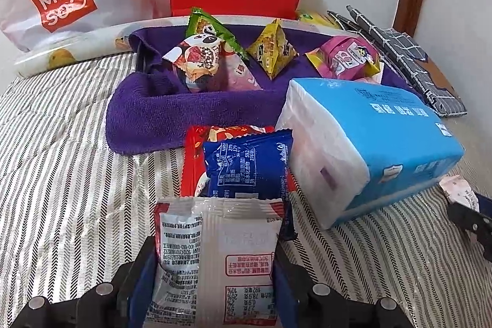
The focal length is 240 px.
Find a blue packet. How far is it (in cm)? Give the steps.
Location: (249, 166)
Edges: (206, 188), (286, 184)
Size in the image = √((286 - 206)² + (188 - 184)²) = 80 px
True size ≈ 4.1 cm
Distance from the camera = focal length × true size / size in the image = 240 × 4.1 / 80 = 12.3 cm
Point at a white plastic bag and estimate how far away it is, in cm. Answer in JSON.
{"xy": [76, 0], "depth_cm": 22.3}
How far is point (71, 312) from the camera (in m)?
0.064
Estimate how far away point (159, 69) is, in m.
0.230
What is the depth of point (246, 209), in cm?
10.2
